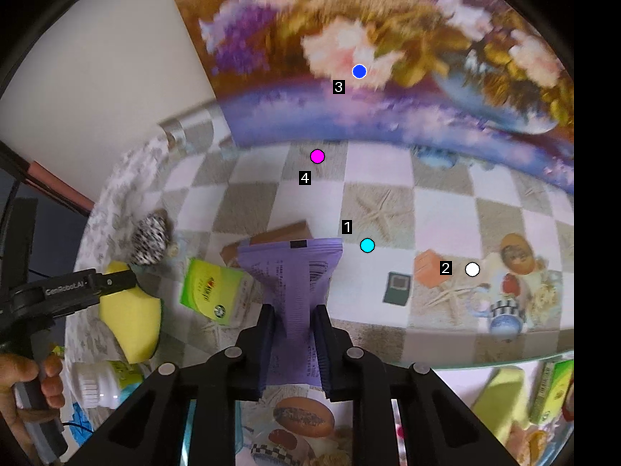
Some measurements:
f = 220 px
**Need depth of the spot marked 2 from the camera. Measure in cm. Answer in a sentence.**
It's 13.8 centimeters away.

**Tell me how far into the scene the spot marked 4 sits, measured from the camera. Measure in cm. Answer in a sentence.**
Its depth is about 21.9 centimeters.

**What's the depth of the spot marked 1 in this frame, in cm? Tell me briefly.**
Looks like 17.5 centimeters.

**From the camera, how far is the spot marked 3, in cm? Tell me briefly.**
14.1 centimeters, roughly.

